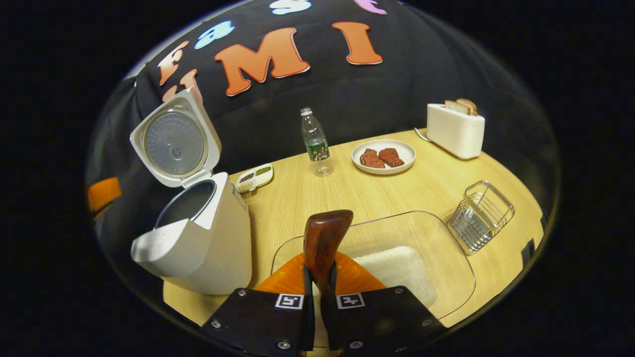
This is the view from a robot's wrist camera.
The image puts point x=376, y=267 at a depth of 20 centimetres.
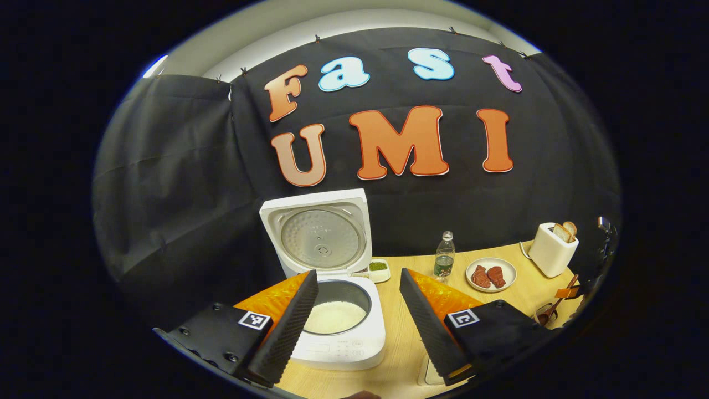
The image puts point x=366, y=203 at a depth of 33 centimetres.
